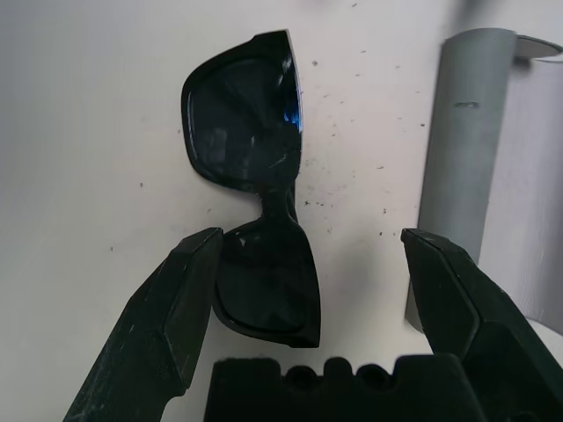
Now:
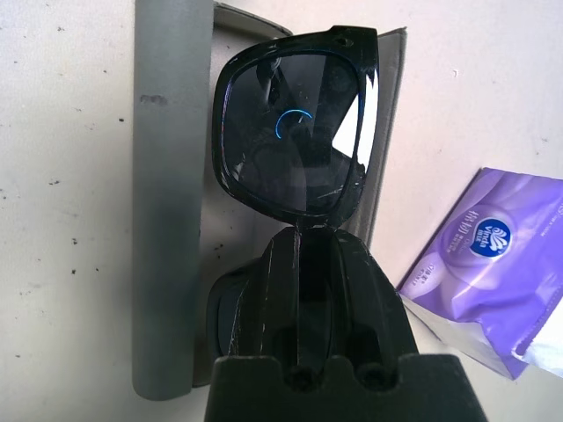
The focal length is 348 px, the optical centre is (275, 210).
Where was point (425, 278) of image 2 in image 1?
out of view
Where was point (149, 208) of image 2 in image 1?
[453, 185]
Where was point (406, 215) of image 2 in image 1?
out of view
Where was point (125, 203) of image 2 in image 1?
[419, 185]
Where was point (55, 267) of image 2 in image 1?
[372, 228]
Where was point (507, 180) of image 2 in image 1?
out of view
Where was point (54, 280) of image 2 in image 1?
[369, 237]
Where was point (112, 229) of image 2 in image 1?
[408, 204]
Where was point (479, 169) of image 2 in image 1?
out of view
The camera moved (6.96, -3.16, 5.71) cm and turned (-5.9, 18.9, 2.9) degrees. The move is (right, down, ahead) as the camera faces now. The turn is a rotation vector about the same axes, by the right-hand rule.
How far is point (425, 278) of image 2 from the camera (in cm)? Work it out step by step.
In image 1: out of view, so can't triangulate
Depth ≈ 23.0 cm
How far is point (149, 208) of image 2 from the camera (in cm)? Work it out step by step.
In image 1: (453, 185)
Lens distortion: small
With the camera's turn undone = (453, 185) rotated by (5.9, -18.9, -2.9) degrees = (324, 147)
Parallax in x = 324 - 149 = 175 px
Pixels from centre = 324 - 275 = 49 px
Depth = (focal length · move right - pixels from centre · move ahead) / parallax = (348 · 6.96 - 49 · 5.71) / 175 = (2422.08 - 279.79) / 175 = 2142.29 / 175 = 12.2 cm
